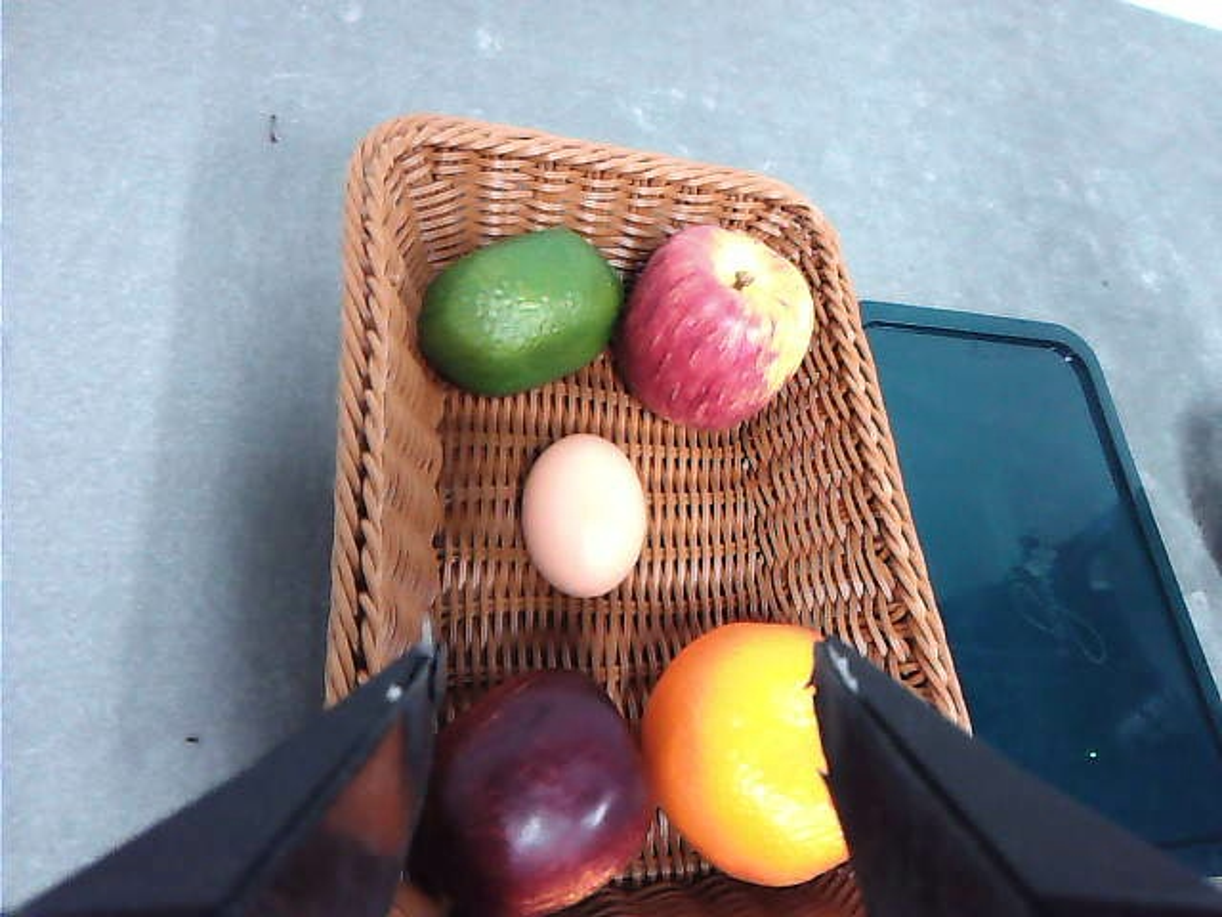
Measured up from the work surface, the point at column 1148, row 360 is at 0.0 centimeters.
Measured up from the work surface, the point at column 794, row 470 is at 3.1 centimeters.
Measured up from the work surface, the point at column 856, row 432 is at 6.0 centimeters.
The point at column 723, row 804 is 6.0 centimeters above the work surface.
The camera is 30.7 centimeters above the work surface.
